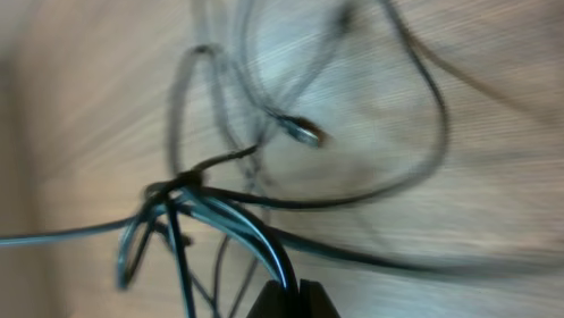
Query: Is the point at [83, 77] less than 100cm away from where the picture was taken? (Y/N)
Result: Y.
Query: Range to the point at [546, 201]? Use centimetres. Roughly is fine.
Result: Roughly 17cm.
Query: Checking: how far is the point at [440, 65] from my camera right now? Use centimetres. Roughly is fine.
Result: Roughly 20cm.
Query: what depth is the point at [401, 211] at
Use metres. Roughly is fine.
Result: Roughly 0.23m.
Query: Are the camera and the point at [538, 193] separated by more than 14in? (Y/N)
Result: N.
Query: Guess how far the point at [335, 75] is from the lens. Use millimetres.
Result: Roughly 244mm.
